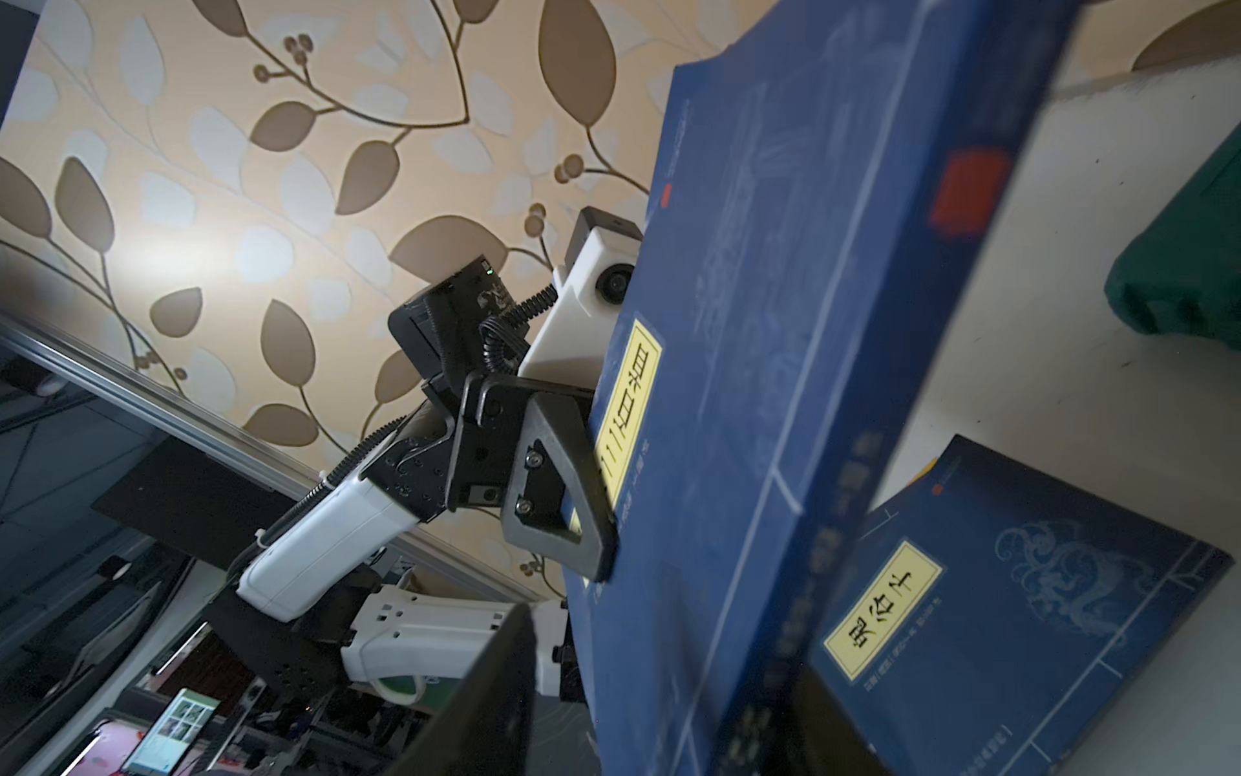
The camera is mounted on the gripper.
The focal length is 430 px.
<question>I'd like the real length of the yellow title label at (911, 572), please. (in cm) Answer in JSON.</question>
<answer>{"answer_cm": 9.3}</answer>
<question>what is distance of the yellow title label at (911, 572) to the camera
(in cm) Answer in JSON.</question>
<answer>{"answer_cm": 29.5}</answer>
